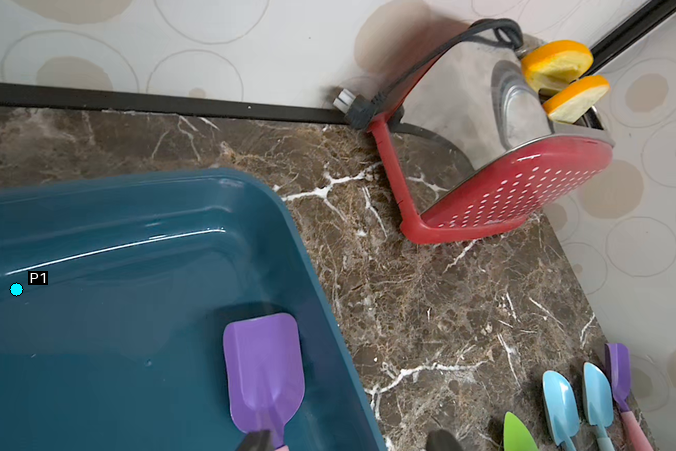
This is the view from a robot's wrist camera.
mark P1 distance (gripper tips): 11 inches
